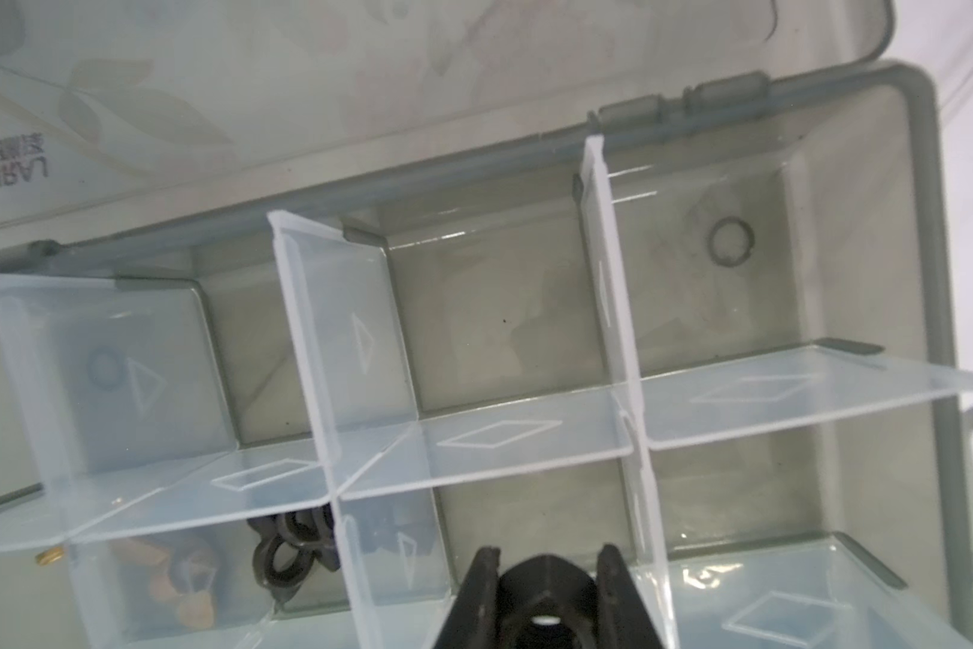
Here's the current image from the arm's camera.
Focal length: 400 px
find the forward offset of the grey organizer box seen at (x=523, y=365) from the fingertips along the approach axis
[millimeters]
66
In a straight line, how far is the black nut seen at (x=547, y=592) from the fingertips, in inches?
0.5
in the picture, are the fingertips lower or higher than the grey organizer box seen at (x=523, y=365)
lower
